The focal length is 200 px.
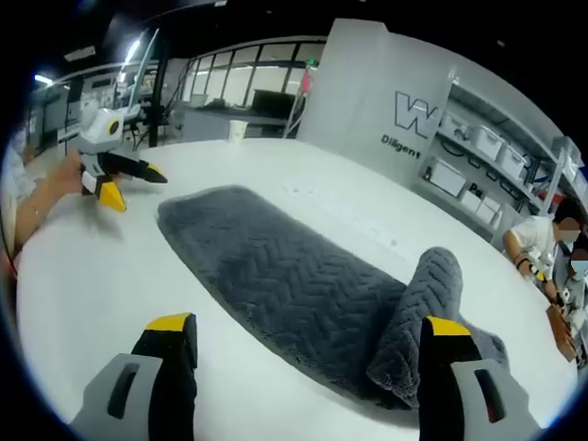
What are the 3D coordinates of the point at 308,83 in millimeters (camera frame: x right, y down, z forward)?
(167, -1811, 2187)

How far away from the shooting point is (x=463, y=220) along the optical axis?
5.897 feet

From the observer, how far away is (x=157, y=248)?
199mm

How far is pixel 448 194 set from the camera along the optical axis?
64.04 inches

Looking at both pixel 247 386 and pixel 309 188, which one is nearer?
pixel 247 386

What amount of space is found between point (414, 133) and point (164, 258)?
2649 mm

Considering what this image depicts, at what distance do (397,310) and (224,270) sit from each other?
0.176 metres

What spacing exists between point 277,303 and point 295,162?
53.2 centimetres

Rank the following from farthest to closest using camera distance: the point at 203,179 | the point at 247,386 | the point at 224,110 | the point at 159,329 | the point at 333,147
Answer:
the point at 333,147 → the point at 224,110 → the point at 203,179 → the point at 247,386 → the point at 159,329

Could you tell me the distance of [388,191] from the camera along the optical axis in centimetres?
66.6

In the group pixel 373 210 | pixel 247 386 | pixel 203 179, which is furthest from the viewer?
pixel 373 210

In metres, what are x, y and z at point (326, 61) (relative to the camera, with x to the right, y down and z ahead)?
(0.418, -2.230, 2.123)

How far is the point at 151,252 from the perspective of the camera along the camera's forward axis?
0.192 m

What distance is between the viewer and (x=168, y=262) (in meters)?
0.189

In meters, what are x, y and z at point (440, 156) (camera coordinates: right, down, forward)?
(1.760, -0.802, 1.860)

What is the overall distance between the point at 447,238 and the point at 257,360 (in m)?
0.592

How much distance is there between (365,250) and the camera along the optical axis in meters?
0.305

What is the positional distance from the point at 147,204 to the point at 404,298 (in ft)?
1.229

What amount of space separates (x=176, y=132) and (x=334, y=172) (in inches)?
130.95

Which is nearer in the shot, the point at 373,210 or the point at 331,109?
the point at 373,210

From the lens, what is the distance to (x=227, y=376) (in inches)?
4.44

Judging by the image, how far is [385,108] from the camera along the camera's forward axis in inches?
81.02
